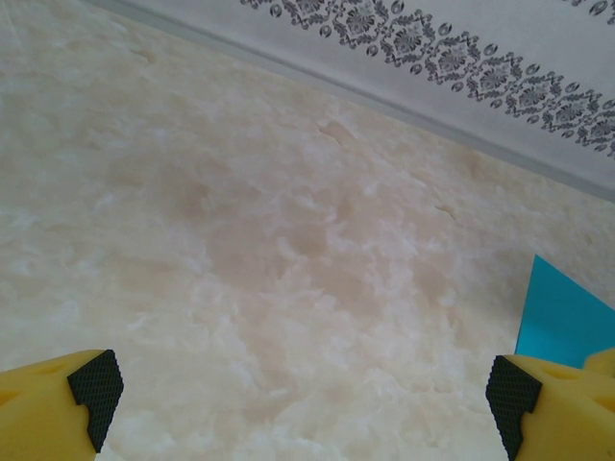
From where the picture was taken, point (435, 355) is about 34.8 centimeters away.
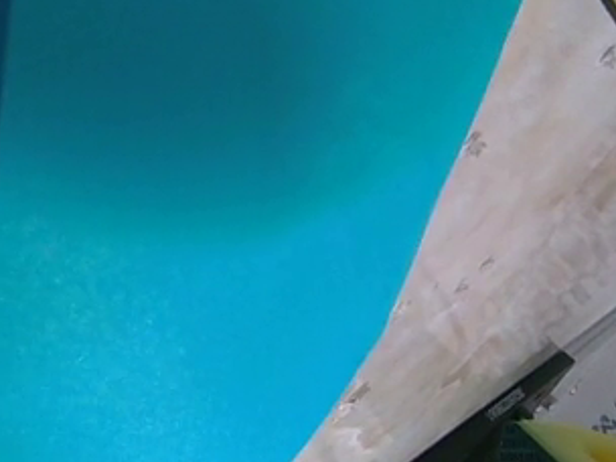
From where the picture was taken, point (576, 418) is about 77.7 centimeters away.
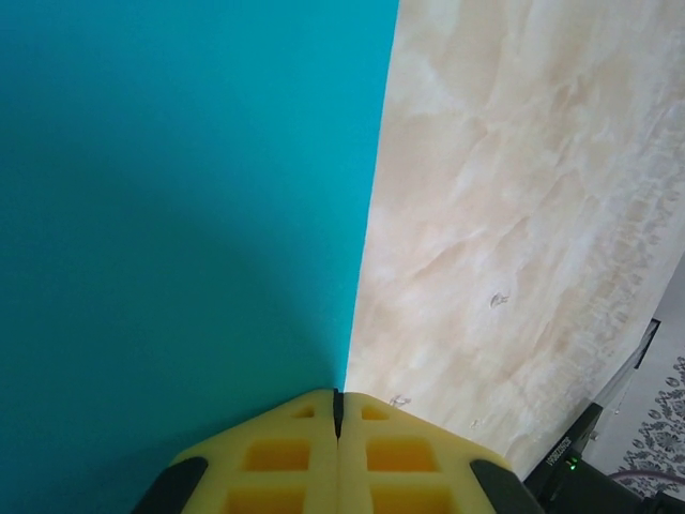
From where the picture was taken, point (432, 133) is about 9.0 centimeters away.
